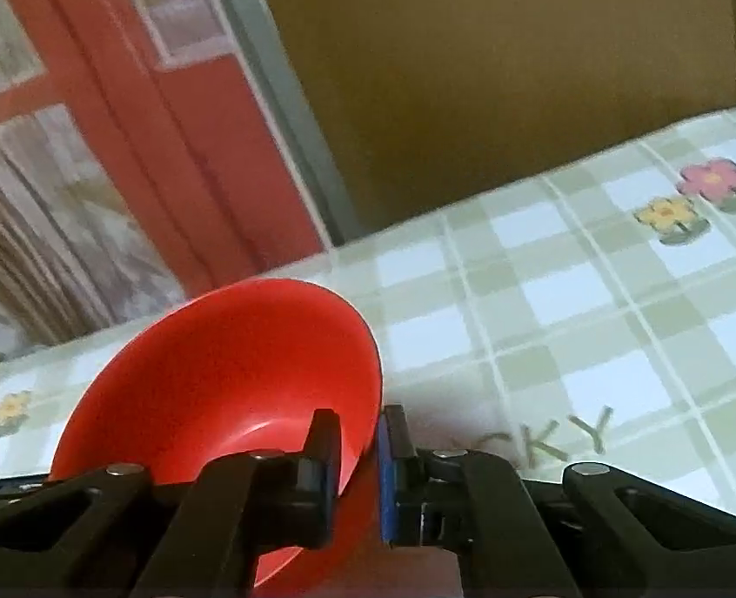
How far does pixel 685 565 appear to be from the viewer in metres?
0.062

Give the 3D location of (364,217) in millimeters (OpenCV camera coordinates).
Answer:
(-3, -54, 427)

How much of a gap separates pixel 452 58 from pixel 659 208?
0.505 ft

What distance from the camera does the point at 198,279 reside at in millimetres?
430

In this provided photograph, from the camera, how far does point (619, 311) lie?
0.272m

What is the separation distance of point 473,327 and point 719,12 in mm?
263

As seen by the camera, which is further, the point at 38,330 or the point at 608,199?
the point at 38,330

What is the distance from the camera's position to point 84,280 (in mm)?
429

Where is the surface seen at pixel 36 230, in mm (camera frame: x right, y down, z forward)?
(-223, -45, 396)

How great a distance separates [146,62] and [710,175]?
0.318 metres

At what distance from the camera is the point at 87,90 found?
1.101ft

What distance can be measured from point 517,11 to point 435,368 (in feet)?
0.728

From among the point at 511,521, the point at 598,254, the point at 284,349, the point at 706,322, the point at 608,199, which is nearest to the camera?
the point at 511,521

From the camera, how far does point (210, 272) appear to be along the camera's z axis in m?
0.426

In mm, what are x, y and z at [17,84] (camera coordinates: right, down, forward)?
(-204, -123, 326)

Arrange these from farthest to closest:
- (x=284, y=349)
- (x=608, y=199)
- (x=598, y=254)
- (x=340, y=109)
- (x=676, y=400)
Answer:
(x=340, y=109)
(x=608, y=199)
(x=598, y=254)
(x=676, y=400)
(x=284, y=349)

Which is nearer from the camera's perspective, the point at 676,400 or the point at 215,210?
the point at 676,400

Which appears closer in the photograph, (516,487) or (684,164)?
(516,487)

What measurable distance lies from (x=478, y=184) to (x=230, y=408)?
271 millimetres

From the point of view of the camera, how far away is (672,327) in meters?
0.255

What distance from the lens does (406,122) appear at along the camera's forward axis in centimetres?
39.9

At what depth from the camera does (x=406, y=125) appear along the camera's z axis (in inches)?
15.77

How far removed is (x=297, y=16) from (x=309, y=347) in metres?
0.231
